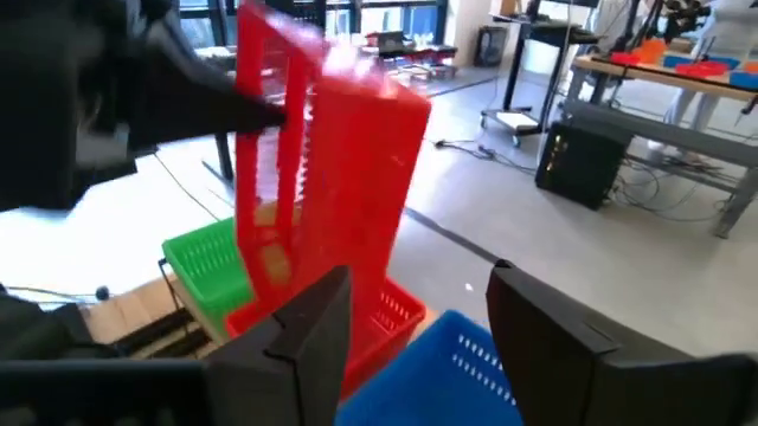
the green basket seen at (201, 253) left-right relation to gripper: left
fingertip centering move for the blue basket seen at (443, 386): 4.0 centimetres to the right and 22.4 centimetres down
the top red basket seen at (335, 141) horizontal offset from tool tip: 3.1 centimetres to the left
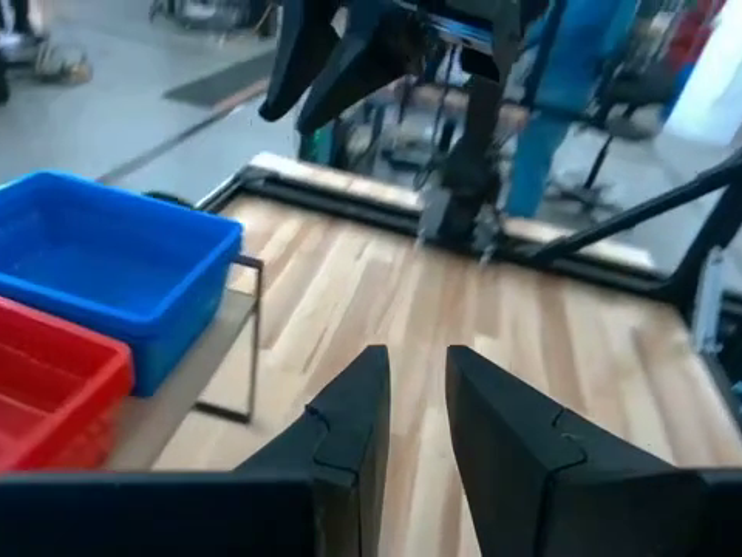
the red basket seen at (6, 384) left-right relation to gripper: left
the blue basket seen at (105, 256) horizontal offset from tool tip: 21.7 centimetres to the left
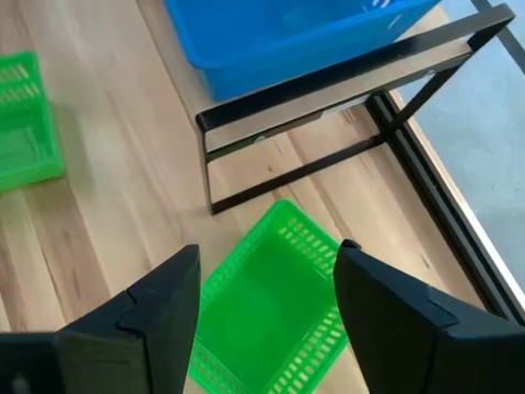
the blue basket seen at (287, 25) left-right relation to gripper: right
